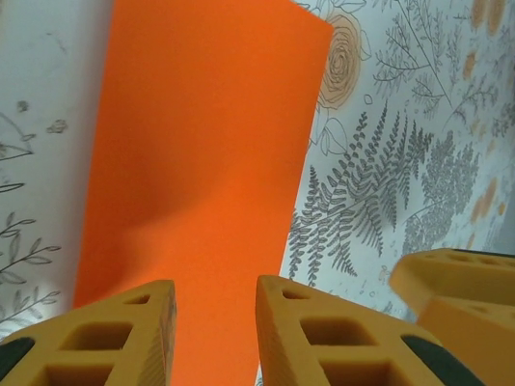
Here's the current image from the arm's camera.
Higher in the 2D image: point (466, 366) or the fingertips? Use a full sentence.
The fingertips are higher in the 2D image.
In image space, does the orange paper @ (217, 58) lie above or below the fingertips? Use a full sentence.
In the frame, the orange paper @ (217, 58) is above the fingertips.
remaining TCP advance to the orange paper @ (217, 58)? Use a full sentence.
The along-axis distance from the fingertips to the orange paper @ (217, 58) works out to 44 millimetres.
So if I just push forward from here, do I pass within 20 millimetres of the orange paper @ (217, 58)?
no
